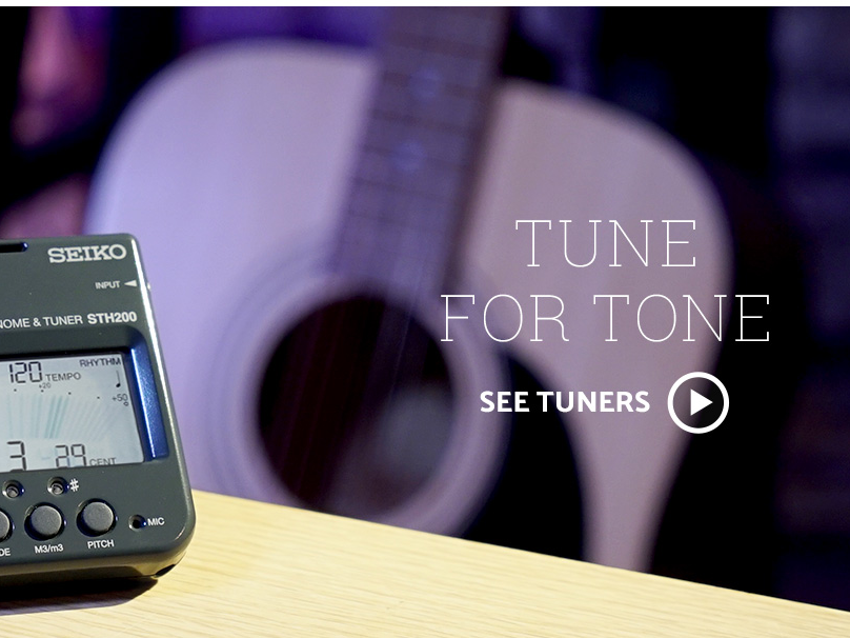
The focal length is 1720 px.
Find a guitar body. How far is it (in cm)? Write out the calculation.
Pixel: (272, 239)
Edge pixels: (101, 174), (712, 365)
Apparent size = √((712 − 101)² + (365 − 174)²) = 640 px
Actual size ≈ 31.3 cm
Distance from the camera = focal length × actual size ÷ apparent size = 1720 × 31.3 ÷ 640 = 84.1 cm
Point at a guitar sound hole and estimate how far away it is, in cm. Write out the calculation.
Pixel: (356, 407)
Edge pixels: (342, 514), (372, 298)
Apparent size = √((372 − 342)² + (514 − 298)²) = 218 px
Actual size ≈ 10.6 cm
Distance from the camera = focal length × actual size ÷ apparent size = 1720 × 10.6 ÷ 218 = 83.6 cm
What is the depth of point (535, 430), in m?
0.814
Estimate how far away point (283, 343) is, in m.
0.828
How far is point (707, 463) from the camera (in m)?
0.855
